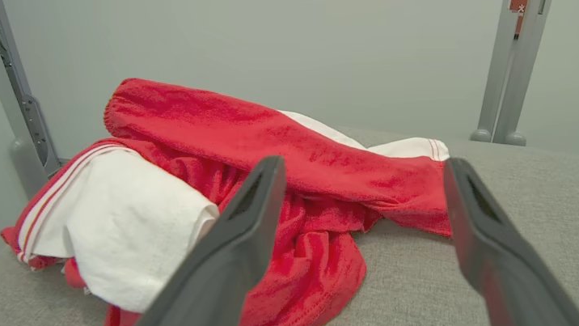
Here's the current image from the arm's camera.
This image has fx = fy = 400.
What's the distance to the garment seen at [320, 170] from the camera position?
11.2 inches
What's the distance to pixel [75, 199] from the camera position?
9.7 inches
What's the distance to pixel [75, 128] from the camera position?
39.0 inches
What's the distance to pixel [279, 171] from the camera position?
4.0 inches
What's the distance to pixel [528, 312] from the camera position?
2.4 inches
What's the distance to pixel [204, 204] from the camera position?
8.5 inches
How far does the camera sit from pixel [255, 254]?
3.3 inches
